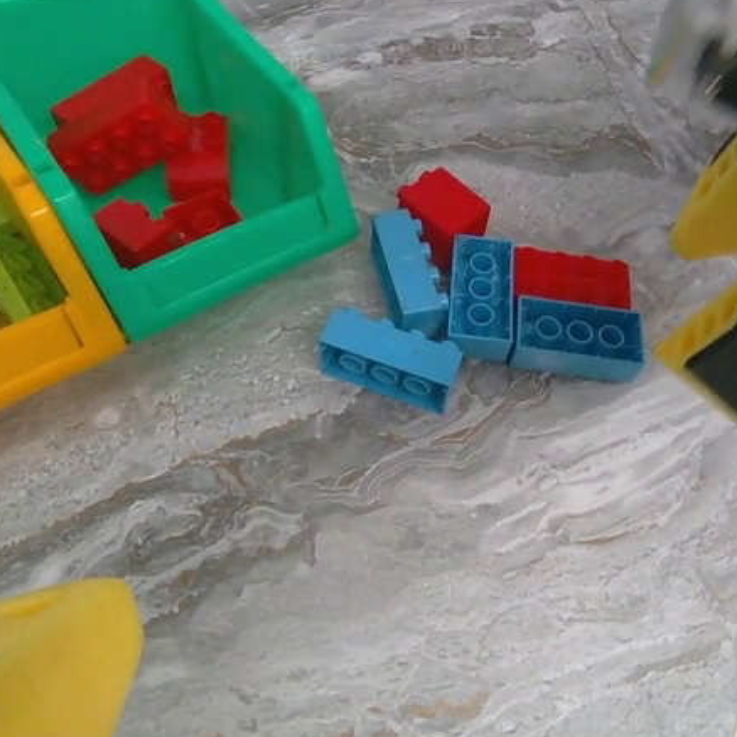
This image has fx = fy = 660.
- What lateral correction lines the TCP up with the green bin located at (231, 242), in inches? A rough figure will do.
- Just about 4 inches to the left.
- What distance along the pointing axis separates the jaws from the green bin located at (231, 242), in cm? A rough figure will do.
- 23 centimeters along the approach axis.
